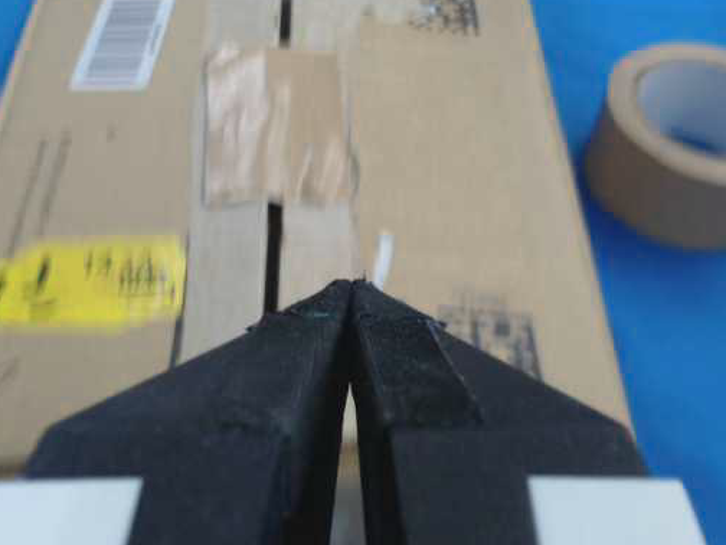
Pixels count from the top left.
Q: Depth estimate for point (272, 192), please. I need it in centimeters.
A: 29.4 cm
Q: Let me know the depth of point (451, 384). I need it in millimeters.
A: 90 mm
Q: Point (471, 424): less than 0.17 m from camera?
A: yes
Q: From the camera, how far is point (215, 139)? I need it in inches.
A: 12.2 in
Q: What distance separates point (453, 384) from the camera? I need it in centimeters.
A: 9.0 cm
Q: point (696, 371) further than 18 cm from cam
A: yes
